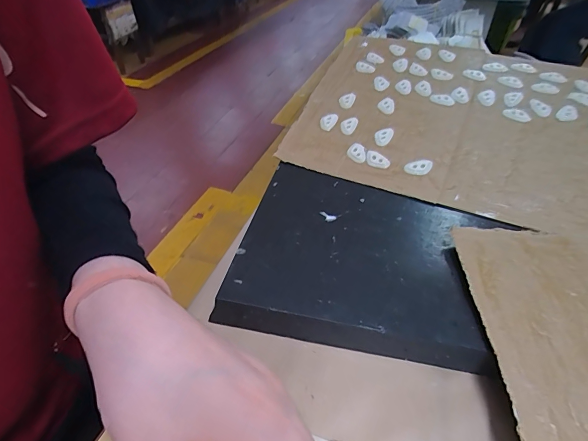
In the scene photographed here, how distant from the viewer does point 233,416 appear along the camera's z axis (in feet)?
0.497

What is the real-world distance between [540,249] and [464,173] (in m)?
0.094

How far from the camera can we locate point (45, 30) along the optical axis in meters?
0.230

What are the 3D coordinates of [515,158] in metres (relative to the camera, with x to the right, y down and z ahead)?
(0.197, -0.055, 0.325)

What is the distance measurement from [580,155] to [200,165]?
5.691 ft

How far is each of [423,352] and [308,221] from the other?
13.0cm

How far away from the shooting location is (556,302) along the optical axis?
0.229 meters

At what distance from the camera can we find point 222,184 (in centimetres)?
171.8

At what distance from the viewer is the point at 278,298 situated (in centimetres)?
24.2

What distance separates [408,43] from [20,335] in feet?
1.571

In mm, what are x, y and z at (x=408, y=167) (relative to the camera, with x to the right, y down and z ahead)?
(106, -49, 338)

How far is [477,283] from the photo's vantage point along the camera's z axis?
242mm

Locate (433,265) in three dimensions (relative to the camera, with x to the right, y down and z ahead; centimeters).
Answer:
(10.2, 3.3, 26.5)

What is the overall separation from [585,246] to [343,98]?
26.0 cm

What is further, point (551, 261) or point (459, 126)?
point (459, 126)

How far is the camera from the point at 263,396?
0.527 ft

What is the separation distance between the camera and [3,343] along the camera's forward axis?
0.743 ft

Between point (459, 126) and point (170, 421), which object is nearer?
point (170, 421)

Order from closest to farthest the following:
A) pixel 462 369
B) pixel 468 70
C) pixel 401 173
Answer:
1. pixel 462 369
2. pixel 401 173
3. pixel 468 70

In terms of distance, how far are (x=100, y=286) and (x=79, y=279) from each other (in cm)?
1.5

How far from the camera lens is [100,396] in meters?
0.157

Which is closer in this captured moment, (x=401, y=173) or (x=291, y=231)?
(x=291, y=231)

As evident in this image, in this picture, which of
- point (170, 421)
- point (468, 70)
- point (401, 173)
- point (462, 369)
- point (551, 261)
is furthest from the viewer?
point (468, 70)
